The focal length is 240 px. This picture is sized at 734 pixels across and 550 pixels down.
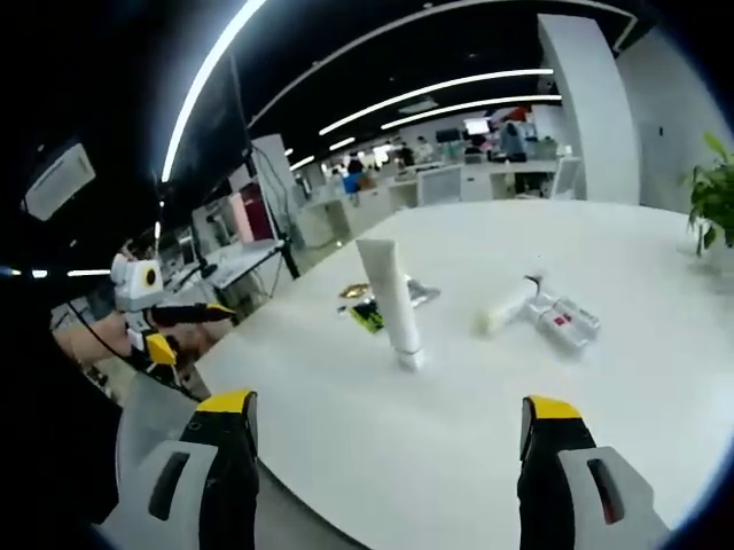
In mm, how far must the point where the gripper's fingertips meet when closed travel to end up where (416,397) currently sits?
179

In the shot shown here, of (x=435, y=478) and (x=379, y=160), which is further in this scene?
(x=379, y=160)

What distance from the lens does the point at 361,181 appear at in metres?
2.978

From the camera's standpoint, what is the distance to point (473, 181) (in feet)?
6.819

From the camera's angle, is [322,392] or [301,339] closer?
[322,392]

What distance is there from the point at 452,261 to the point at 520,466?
1.581ft

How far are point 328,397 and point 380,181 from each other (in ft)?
10.263

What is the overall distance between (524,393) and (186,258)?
5.760 ft

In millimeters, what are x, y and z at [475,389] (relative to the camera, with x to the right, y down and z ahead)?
(116, 126, 264)

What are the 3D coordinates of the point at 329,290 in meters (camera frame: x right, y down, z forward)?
(-0.137, 0.010, 0.636)

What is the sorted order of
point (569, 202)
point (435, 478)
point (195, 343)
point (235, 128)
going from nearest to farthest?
point (435, 478)
point (235, 128)
point (569, 202)
point (195, 343)

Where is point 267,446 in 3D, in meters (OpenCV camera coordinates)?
(-0.157, 0.221, 0.255)

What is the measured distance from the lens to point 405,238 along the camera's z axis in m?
0.826

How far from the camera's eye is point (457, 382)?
0.927ft

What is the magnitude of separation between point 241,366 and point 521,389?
0.511 meters

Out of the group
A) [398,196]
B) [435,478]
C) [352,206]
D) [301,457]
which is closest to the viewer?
[435,478]

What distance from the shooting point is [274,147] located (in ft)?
13.448

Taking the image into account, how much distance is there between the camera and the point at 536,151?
2.657m

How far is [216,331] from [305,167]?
16.234 ft

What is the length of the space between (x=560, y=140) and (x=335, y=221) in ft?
17.999

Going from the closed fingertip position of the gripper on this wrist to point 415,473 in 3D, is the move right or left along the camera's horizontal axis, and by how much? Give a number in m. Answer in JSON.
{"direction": "right", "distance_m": 0.024}

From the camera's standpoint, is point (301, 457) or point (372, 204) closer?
point (301, 457)

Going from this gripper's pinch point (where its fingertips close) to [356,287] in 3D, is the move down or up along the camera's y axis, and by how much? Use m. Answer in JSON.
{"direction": "up", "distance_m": 0.055}

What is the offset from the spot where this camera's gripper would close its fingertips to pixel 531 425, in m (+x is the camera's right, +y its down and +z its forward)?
(0.047, -0.001, -0.058)

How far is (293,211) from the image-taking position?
388.1cm

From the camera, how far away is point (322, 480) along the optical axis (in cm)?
20.3

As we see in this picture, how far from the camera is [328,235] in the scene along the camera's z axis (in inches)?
157.97
